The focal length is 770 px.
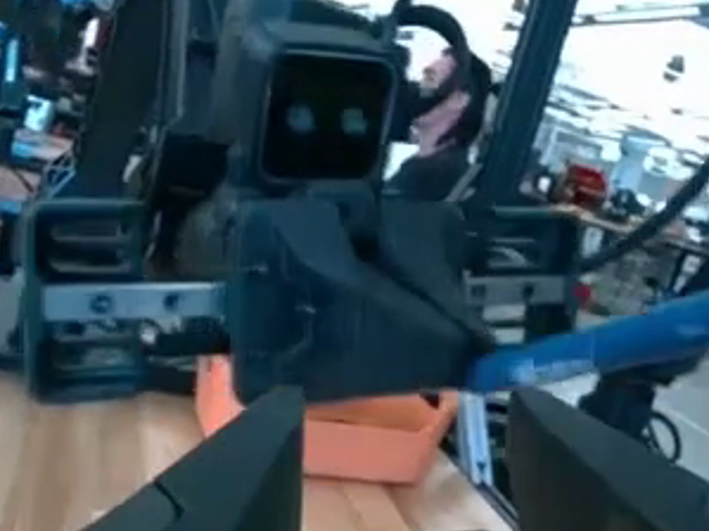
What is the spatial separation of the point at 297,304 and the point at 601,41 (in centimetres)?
495.7

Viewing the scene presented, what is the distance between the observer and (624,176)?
490.1 centimetres

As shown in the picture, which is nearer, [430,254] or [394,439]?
[430,254]

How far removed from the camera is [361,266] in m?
0.221

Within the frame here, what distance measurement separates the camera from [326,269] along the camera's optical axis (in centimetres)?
21.6

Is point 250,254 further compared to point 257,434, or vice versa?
point 250,254

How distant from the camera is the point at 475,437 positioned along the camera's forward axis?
68.4 cm

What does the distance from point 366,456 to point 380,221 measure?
0.388m

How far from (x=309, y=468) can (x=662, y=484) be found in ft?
1.705

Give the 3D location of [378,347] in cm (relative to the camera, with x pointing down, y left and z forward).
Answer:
(2.3, -0.7, 21.9)

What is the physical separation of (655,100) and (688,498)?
519.5cm

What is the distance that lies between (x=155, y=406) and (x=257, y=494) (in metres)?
0.595

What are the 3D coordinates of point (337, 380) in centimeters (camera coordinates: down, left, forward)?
(3.4, 0.5, 22.4)

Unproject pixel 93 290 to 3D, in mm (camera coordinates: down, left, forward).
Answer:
(7, 71, 209)

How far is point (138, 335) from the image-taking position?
0.218 meters

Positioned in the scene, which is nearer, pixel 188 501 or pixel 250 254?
pixel 188 501

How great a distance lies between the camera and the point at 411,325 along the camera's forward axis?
217 millimetres

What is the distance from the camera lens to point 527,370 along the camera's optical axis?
20.1cm

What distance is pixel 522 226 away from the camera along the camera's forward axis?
0.870ft

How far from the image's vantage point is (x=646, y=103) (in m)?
4.819

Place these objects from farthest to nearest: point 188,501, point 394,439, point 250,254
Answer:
point 394,439, point 250,254, point 188,501

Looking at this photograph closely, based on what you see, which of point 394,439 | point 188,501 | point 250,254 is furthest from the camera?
point 394,439
